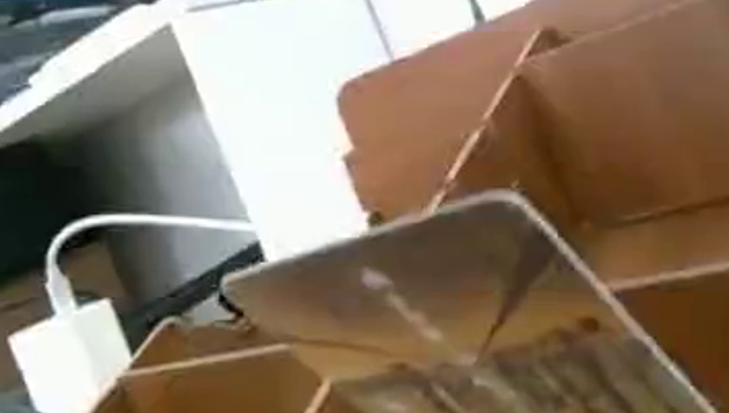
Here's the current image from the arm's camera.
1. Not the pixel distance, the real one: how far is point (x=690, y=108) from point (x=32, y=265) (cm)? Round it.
68
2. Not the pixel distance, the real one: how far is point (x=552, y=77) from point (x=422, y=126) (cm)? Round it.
7
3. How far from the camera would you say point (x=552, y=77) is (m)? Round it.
0.23
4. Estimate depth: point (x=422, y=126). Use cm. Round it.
29
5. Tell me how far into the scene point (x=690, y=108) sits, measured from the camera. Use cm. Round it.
21
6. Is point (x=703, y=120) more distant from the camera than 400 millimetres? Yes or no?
No
